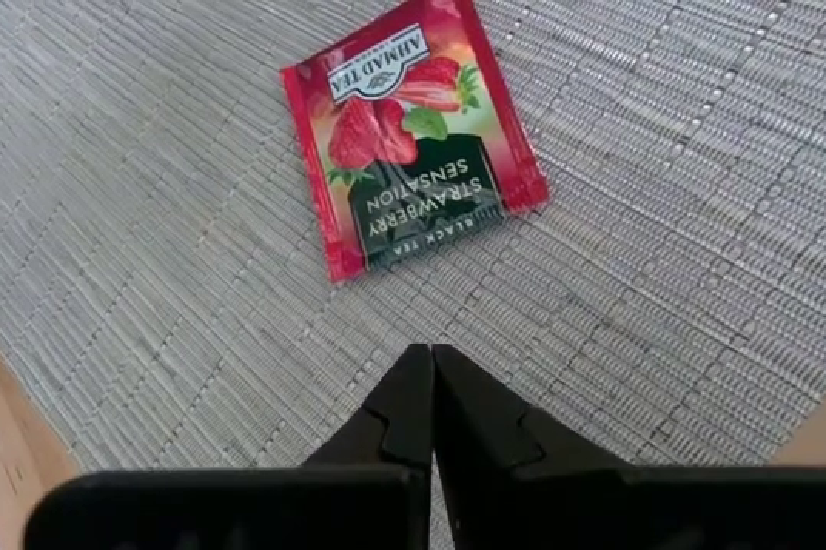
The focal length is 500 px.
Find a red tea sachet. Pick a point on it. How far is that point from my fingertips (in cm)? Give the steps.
Where the fingertips would meet: at (431, 361), depth ≈ 10.9 cm
Red tea sachet: at (416, 151), depth ≈ 14.5 cm
Ahead = object depth - fingertip depth = 14.5 - 10.9 = 3.6 cm
Right of the fingertips ≈ -0.1 cm
Down from the fingertips ≈ -5.5 cm
Straight-line distance = sqrt(ahead^2 + right^2 + down^2) = sqrt(3.6^2 + (-0.1)^2 + (-5.5)^2) = 6.6 cm
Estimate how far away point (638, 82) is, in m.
0.12
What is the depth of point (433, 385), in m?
0.08
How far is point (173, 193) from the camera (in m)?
0.19
